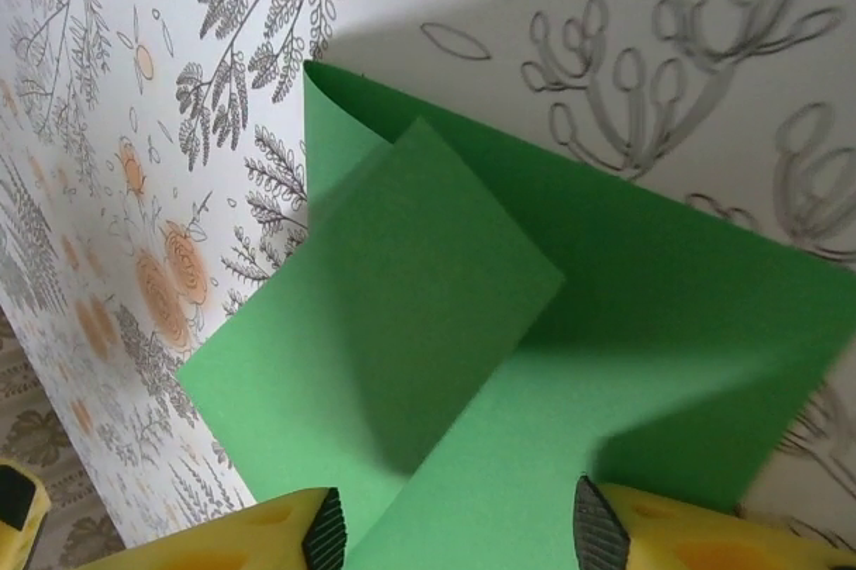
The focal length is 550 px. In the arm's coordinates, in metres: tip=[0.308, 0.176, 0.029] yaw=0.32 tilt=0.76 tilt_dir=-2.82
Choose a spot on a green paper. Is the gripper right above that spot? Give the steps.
Green paper: at (345, 368)
Where the gripper would land: (521, 459)
Gap right in the image ≈ -0.026 m
Gap up in the image ≈ 0.019 m
Image right, in the arm's axes = (cos(yaw), sin(yaw)) = (cos(0.32), sin(0.32)) = (0.949, 0.315)
Image up, in the arm's axes = (-sin(yaw), cos(yaw)) = (-0.315, 0.949)
Move = gap right * image right + gap up * image up = -0.026 * (0.949, 0.315) + 0.019 * (-0.315, 0.949) = (-0.031, 0.010) m
Target = tip + move = (0.308, 0.176) + (-0.031, 0.010) = (0.277, 0.186) m
Length of the move = sqrt((-0.031)^2 + 0.010^2) = 0.033 m
Lined up (within 0.02 m)? 0.033 >= 0.02, so no
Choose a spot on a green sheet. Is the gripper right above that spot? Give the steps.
Green sheet: at (690, 332)
Where the gripper would land: (521, 459)
Gap right in the image ≈ 0.026 m
Gap up in the image ≈ 0.037 m
Image right, in the arm's axes = (cos(yaw), sin(yaw)) = (cos(0.32), sin(0.32)) = (0.949, 0.315)
Image up, in the arm's axes = (-sin(yaw), cos(yaw)) = (-0.315, 0.949)
Move = gap right * image right + gap up * image up = 0.026 * (0.949, 0.315) + 0.037 * (-0.315, 0.949) = (0.013, 0.043) m
Target = tip + move = (0.308, 0.176) + (0.013, 0.043) = (0.321, 0.219) m
Length of the move = sqrt(0.013^2 + 0.043^2) = 0.045 m
Lined up (within 0.02 m)? 0.045 >= 0.02, so no
